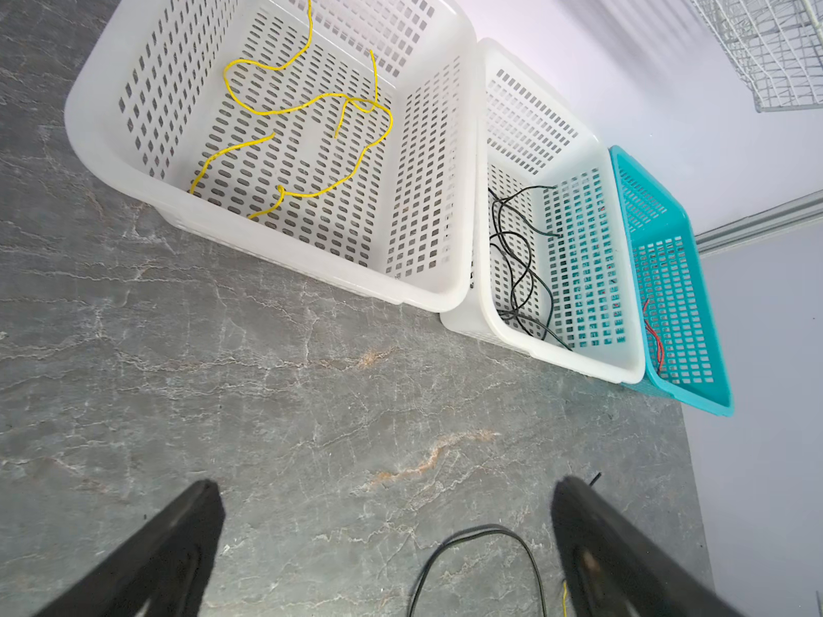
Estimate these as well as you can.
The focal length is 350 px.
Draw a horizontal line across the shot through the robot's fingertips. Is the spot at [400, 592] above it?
No.
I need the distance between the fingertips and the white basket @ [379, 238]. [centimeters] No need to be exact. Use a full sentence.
The distance separating the white basket @ [379, 238] from the fingertips is 30 cm.
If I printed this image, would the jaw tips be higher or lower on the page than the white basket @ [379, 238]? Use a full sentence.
In the image, the jaw tips appear lower than the white basket @ [379, 238].
